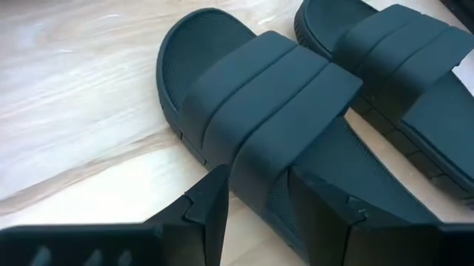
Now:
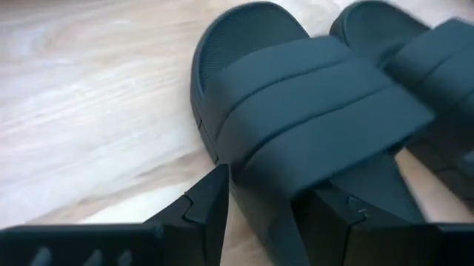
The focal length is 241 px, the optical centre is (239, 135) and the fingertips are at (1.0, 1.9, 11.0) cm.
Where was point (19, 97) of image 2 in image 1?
[28, 82]
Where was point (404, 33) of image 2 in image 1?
[357, 19]
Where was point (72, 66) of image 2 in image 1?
[71, 55]
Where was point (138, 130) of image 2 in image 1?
[132, 106]
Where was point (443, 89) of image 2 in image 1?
[381, 62]
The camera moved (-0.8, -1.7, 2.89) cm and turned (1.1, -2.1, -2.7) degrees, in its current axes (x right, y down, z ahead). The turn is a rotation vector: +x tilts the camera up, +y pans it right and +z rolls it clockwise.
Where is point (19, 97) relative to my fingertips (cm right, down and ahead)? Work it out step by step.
In image 1: (28, 82)
Lens distortion: small
Without the rotation = (28, 82) rotated by (-1.1, 2.1, 2.7) degrees = (46, 79)
Shift in x = 46 − 19 = 27 px
Pixels from centre = 46 − 239 = -193 px
Depth = (focal length × move right − pixels from centre × move ahead) / shift = (241 × (-0.8) − (-193) × 2.89) / 27 = (-192.8 − (-557.77)) / 27 = 364.97 / 27 = 13.5 cm
Right of the camera ≈ -12.5 cm
Down from the camera ≈ -2.1 cm
Offset = (right, down, depth) − fingertips = (-12.5, -2.1, 13.5) − (1.0, 1.9, 11.0) = (-13.5, -4.0, 2.5) cm
If I closed now, would that point be between the fingertips? no
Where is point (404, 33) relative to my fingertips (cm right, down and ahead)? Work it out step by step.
In image 1: (357, 19)
Lens distortion: small
Without the rotation = (357, 19) rotated by (-1.1, 2.1, 2.7) degrees = (372, 28)
Shift in x = 372 − 404 = -32 px
Pixels from centre = 372 − 239 = 133 px
Depth = (focal length × move right − pixels from centre × move ahead) / shift = (241 × (-0.8) − 133 × 2.89) / (-32) = (-192.8 − 384.37) / (-32) = -577.17 / (-32) = 18.0 cm
Right of the camera ≈ 12.6 cm
Down from the camera ≈ -7.7 cm
Offset = (right, down, depth) − fingertips = (12.6, -7.7, 18.0) − (1.0, 1.9, 11.0) = (11.6, -9.6, 7.0) cm
If I closed now, would that point be between the fingertips? no
